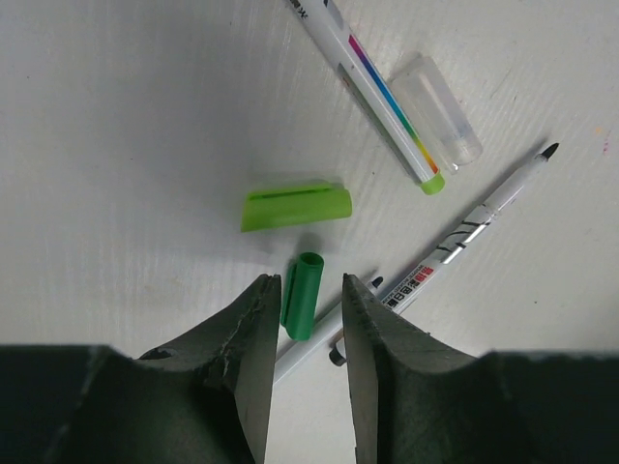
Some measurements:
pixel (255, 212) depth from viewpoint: 137 mm
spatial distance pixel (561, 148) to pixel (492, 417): 154 mm
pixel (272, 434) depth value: 223 mm
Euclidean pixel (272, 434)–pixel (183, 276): 124 mm
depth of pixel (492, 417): 32 mm
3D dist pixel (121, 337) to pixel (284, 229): 92 mm
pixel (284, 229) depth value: 152 mm
